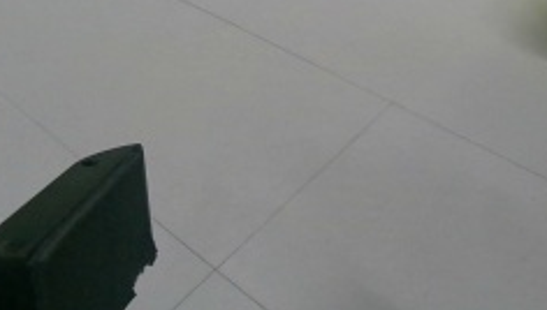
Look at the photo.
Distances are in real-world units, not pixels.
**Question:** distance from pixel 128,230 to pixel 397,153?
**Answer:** About 0.108 metres.

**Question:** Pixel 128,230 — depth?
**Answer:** About 0.089 metres.

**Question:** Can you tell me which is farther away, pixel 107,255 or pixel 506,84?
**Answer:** Pixel 506,84.

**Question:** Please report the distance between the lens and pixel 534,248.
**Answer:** About 0.143 metres.

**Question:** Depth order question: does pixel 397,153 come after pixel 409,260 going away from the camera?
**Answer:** Yes.

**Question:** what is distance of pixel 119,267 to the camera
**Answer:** About 0.086 metres.

